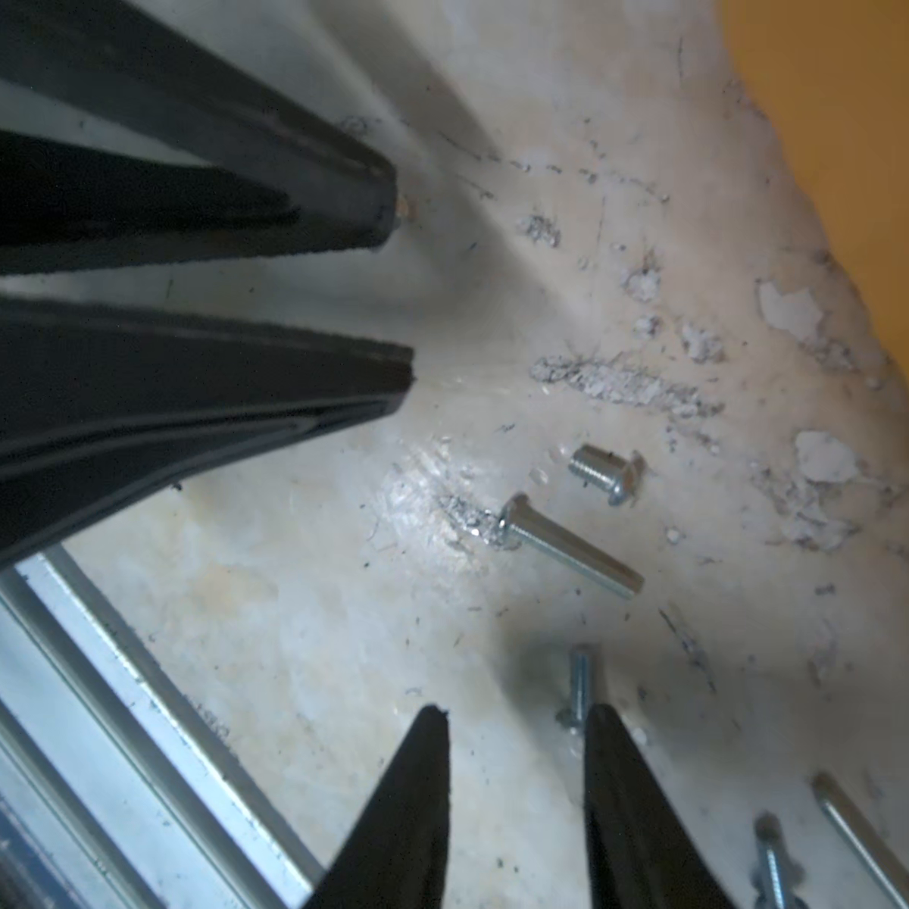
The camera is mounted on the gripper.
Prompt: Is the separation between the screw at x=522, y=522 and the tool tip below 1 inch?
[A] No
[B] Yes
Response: [A] No

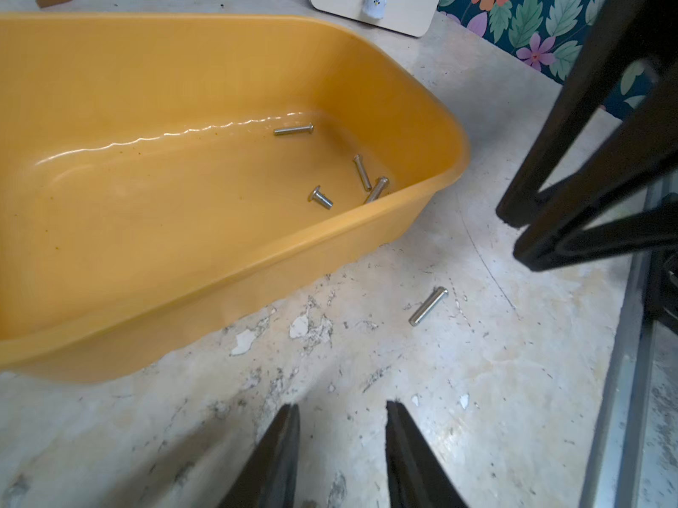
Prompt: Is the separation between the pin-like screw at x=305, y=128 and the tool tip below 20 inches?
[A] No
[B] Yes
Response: [B] Yes

